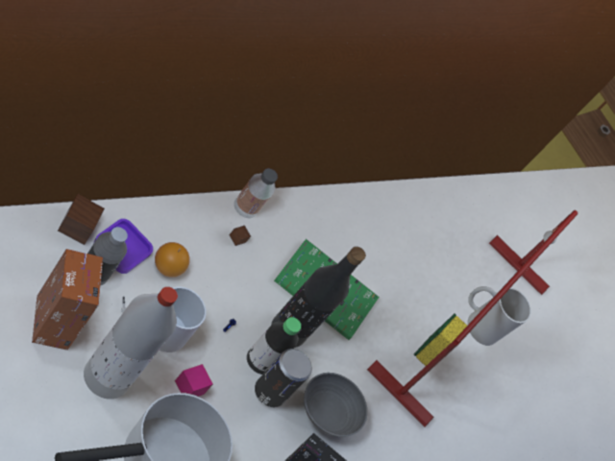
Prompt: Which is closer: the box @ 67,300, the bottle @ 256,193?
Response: The box

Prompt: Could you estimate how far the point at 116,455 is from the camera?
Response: 2.63m

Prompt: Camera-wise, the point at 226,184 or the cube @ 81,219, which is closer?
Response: The cube @ 81,219

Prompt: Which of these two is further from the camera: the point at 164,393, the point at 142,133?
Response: The point at 142,133

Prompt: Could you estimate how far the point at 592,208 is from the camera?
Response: 3.61m

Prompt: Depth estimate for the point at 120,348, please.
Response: 2.67m

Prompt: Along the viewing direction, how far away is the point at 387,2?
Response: 3.18m

